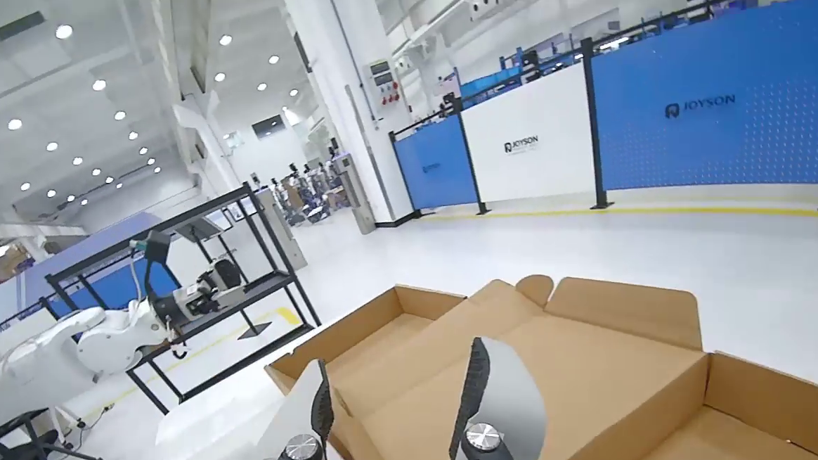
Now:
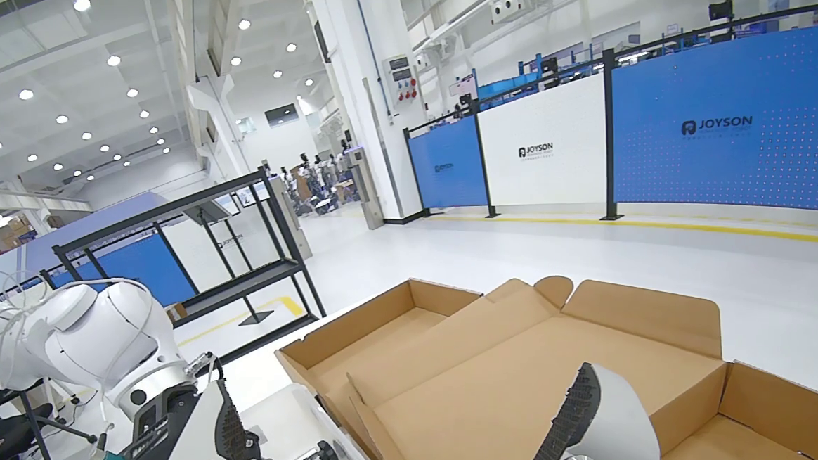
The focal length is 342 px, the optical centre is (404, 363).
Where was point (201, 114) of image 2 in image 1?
[189, 132]
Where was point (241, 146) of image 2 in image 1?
[230, 161]
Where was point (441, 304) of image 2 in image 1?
[428, 308]
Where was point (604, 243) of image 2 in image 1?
[596, 232]
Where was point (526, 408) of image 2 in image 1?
hidden
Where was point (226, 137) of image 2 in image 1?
[215, 153]
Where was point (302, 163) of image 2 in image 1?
[292, 173]
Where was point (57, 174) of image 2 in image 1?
[51, 201]
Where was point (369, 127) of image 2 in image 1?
[355, 133]
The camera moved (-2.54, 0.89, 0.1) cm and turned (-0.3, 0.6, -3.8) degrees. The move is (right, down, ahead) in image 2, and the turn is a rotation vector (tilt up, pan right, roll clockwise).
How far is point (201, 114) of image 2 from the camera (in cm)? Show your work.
Match in image 1: (189, 132)
Lens distortion: too large to triangulate
Depth ~ 479.8 cm
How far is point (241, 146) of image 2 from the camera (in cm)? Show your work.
Match in image 1: (230, 161)
Lens distortion: small
With the camera's turn undone = (230, 161) rotated by (0.3, -0.6, 3.8) degrees = (239, 146)
Disparity in x = 239 - 241 = -2 px, too small to triangulate
Depth ~ 484.9 cm
